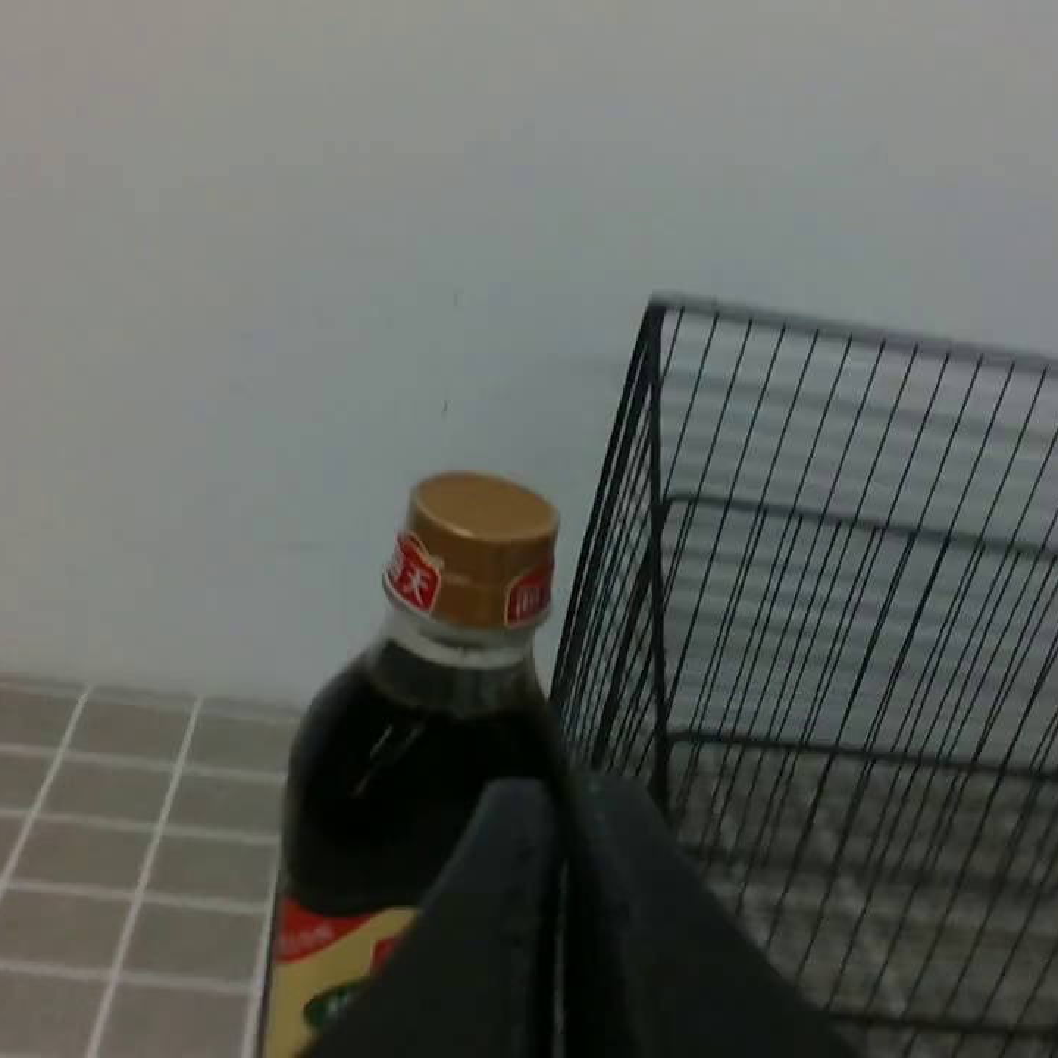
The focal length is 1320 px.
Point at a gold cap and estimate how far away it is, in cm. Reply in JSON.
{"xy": [472, 560], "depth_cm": 27.3}
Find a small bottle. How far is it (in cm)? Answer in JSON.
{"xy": [420, 729], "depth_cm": 29.0}
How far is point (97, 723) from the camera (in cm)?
60.5
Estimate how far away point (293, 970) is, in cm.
31.2
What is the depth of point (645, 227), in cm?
53.8
